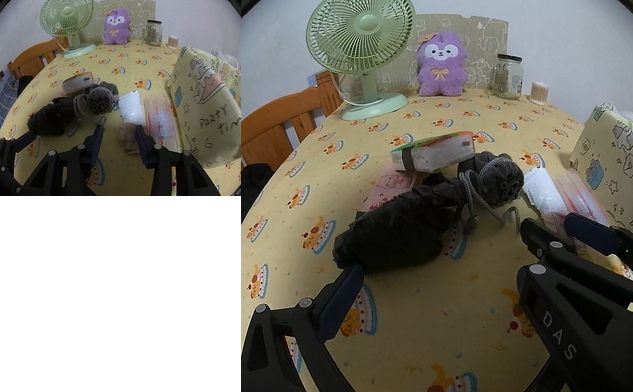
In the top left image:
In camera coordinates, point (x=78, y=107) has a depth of 13.1 cm.
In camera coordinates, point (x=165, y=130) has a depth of 11.0 cm.
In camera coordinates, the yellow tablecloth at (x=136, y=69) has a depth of 25.5 cm.
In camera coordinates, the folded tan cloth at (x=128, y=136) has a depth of 11.6 cm.
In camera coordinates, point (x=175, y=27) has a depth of 42.3 cm.
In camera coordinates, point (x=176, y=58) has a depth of 32.3 cm.
